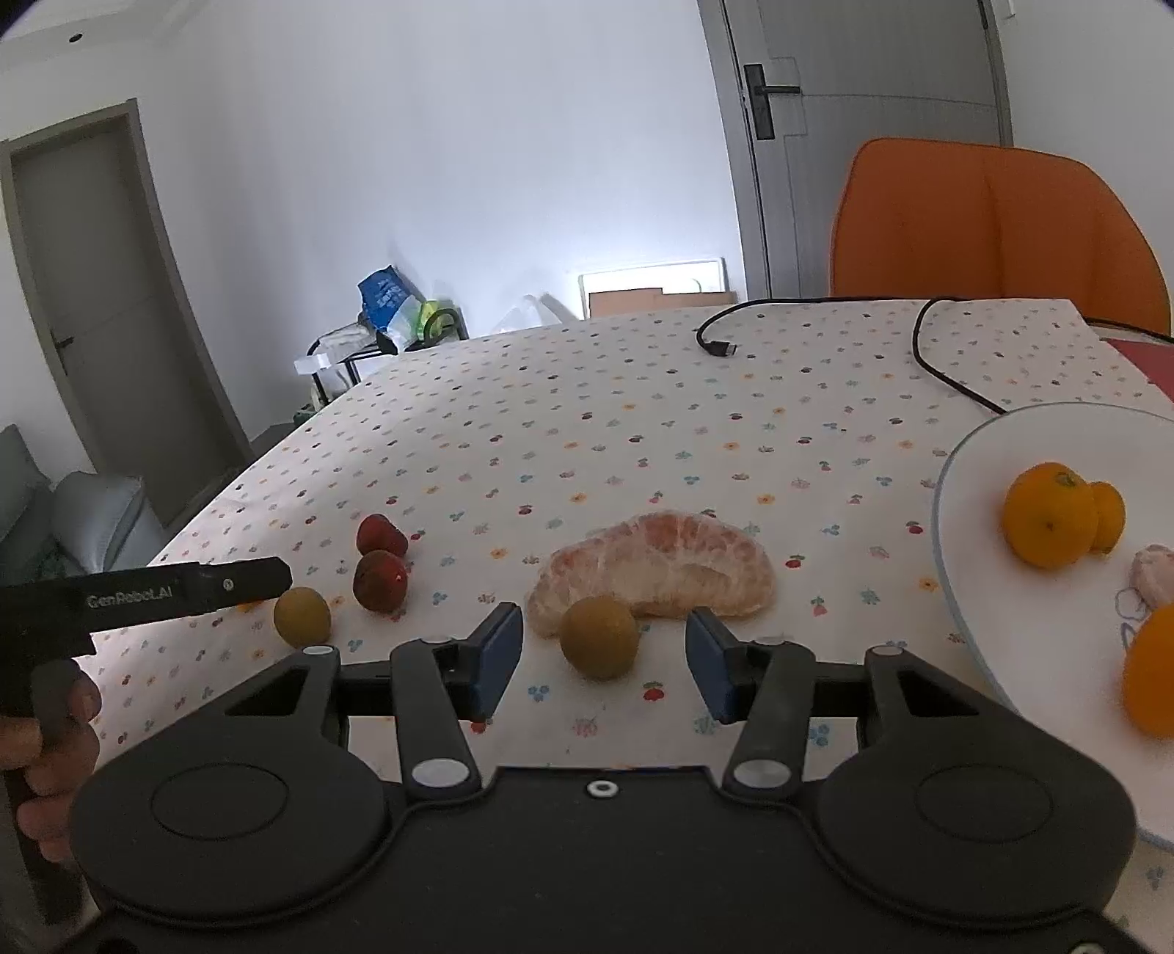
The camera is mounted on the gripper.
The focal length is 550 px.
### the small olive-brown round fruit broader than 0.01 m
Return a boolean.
True

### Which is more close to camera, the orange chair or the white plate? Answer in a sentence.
The white plate is nearer.

